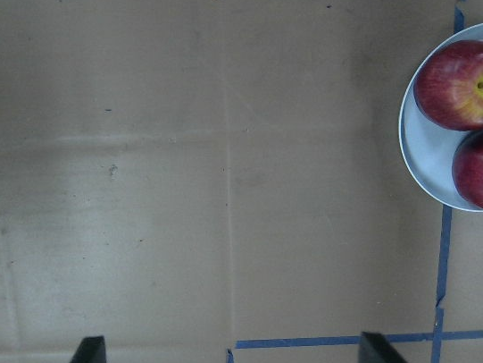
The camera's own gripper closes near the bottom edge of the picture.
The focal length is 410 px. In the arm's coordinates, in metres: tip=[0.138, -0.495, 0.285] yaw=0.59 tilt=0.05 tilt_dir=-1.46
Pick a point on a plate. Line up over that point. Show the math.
Plate: pixel (420, 159)
Spot straight below the gripper: (217, 213)
Offset right in the picture: about 0.208 m
Offset up in the picture: about 0.053 m
Picture right, in the arm's axes = (cos(yaw), sin(yaw)) = (cos(0.59), sin(0.59)) = (0.831, 0.556)
Picture up, in the arm's axes = (-sin(yaw), cos(yaw)) = (-0.556, 0.831)
Move = offset right * picture right + offset up * picture up = 0.208 * (0.831, 0.556) + 0.053 * (-0.556, 0.831) = (0.143, 0.160) m
Goal = tip + move = (0.138, -0.495) + (0.143, 0.160) = (0.281, -0.335) m
Distance to move = sqrt(0.143^2 + 0.160^2) = 0.215 m
Lined up to begin with (within 0.02 m)? 0.215 >= 0.02, so no
